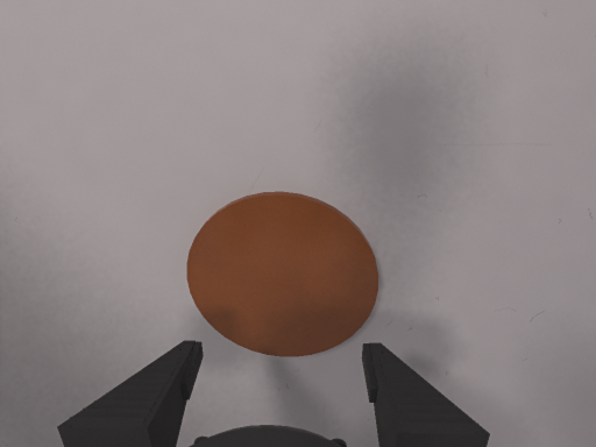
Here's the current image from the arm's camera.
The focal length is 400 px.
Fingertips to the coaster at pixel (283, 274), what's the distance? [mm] 40 mm
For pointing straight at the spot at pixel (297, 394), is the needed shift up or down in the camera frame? down
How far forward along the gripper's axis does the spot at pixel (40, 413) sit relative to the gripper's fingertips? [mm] 54 mm
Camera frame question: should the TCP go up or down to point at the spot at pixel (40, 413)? down
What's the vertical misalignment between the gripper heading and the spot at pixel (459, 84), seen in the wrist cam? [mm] up by 95 mm
